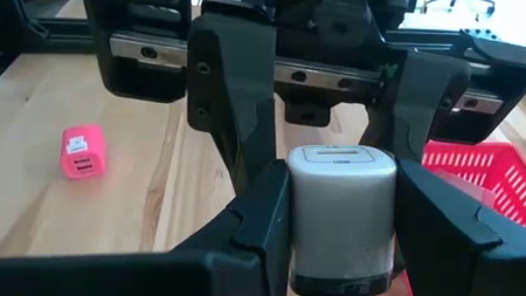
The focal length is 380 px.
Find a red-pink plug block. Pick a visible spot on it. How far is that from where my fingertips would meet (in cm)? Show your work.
Where the fingertips would meet: pixel (347, 171), depth ≈ 10.9 cm
Red-pink plug block: pixel (84, 143), depth ≈ 35.2 cm
Forward = object depth - fingertip depth = 35.2 - 10.9 = 24.3 cm
Right of the fingertips ≈ -22.3 cm
Down from the fingertips ≈ 1.6 cm
Total distance = √(forward² + right² + down²) = √(24.3² + (-22.3)² + 1.6²) = 33.0 cm
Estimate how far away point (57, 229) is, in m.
0.316
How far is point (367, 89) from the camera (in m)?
0.169
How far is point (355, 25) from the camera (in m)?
0.153
